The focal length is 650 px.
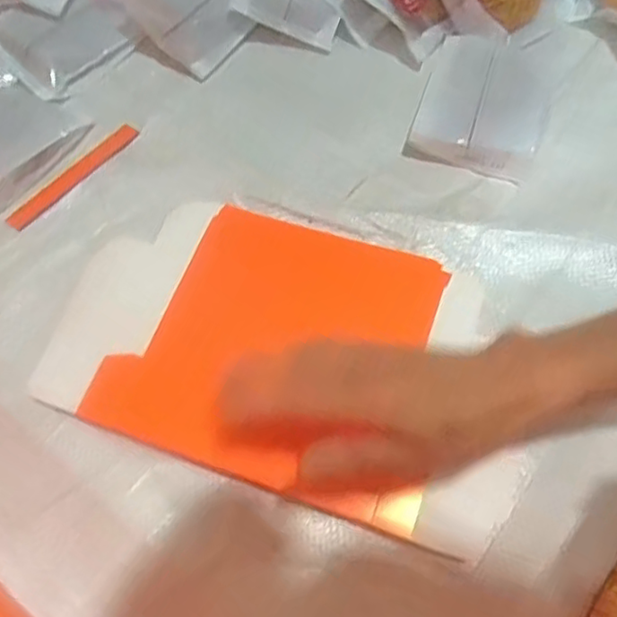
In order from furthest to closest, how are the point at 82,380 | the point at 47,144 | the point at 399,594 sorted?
the point at 47,144
the point at 82,380
the point at 399,594

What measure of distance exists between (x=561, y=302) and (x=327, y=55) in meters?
0.276

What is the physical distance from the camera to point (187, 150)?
49.4 cm

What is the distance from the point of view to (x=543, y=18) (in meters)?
0.528

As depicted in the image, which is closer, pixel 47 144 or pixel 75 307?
pixel 75 307

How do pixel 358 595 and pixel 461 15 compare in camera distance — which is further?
pixel 461 15

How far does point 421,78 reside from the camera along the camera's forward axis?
1.719 ft

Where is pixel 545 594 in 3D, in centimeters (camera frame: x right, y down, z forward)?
(13.0, 15.6, 35.4)

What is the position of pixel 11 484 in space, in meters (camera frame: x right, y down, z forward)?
(-0.182, 0.108, 0.395)

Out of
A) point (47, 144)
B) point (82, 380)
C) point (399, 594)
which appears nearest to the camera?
point (399, 594)

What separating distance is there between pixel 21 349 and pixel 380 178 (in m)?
0.281

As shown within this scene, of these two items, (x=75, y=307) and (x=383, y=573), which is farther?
(x=75, y=307)

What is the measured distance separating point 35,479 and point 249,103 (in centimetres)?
32.1

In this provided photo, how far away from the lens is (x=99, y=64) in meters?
0.523

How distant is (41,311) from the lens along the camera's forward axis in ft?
1.444

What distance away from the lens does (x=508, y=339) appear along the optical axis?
0.336 m

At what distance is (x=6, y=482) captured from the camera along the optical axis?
396 mm

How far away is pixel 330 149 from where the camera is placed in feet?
1.650

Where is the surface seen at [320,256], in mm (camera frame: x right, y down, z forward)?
(8, -36, 447)

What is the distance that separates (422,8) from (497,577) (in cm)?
41.9

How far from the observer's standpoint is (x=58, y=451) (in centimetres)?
40.0

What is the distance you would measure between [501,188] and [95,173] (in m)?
0.304

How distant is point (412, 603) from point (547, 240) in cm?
25.5
